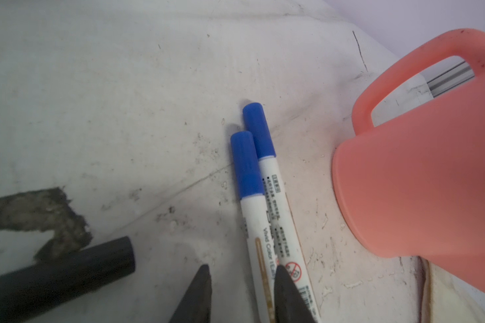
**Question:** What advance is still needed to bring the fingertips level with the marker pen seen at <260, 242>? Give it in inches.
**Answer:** ~0.7 in

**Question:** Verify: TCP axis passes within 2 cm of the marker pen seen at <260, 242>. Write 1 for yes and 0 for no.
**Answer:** 1

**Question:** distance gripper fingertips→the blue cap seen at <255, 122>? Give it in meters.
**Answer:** ~0.079 m

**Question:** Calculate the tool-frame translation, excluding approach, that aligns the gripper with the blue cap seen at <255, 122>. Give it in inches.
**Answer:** right 0.3 in / up 1.6 in

